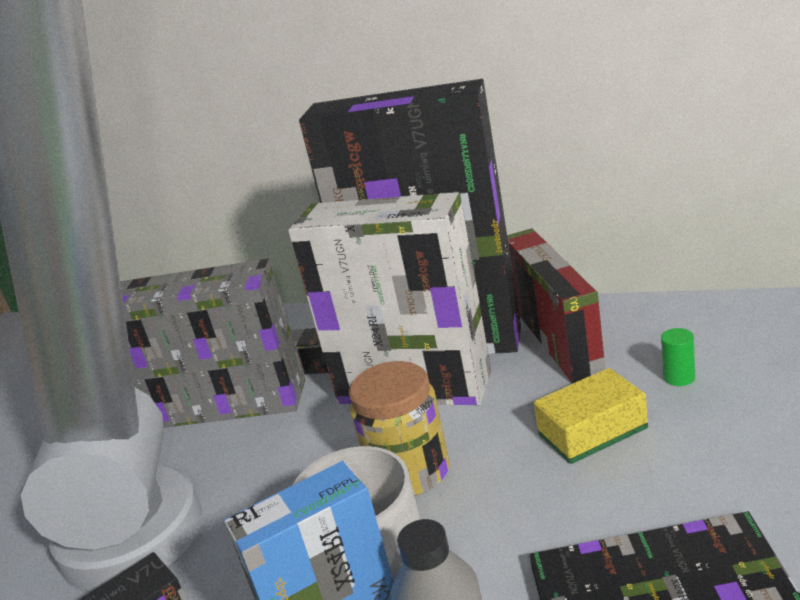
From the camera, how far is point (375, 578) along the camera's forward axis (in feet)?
1.85

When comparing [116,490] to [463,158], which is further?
[463,158]

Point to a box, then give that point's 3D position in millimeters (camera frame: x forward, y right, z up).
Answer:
[557, 305], at (848, 155, -5)

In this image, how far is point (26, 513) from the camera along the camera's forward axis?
0.70 metres

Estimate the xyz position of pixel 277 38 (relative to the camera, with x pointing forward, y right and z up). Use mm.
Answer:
(1143, -163, 347)

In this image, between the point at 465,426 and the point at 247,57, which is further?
the point at 247,57

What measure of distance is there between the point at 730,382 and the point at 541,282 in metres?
0.20

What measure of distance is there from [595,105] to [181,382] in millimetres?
599

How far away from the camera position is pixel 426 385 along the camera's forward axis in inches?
29.30

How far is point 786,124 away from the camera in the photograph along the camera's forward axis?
1020 millimetres

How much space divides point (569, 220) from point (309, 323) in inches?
14.76

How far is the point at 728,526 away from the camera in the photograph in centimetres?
65.2

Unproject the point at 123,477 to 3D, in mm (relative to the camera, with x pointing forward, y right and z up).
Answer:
(701, -225, -145)

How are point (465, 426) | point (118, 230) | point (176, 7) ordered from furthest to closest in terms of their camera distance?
point (118, 230)
point (176, 7)
point (465, 426)

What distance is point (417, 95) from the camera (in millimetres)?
845

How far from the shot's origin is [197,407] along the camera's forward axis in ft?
3.07

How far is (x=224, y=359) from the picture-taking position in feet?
2.96

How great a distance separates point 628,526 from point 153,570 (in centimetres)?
38.7
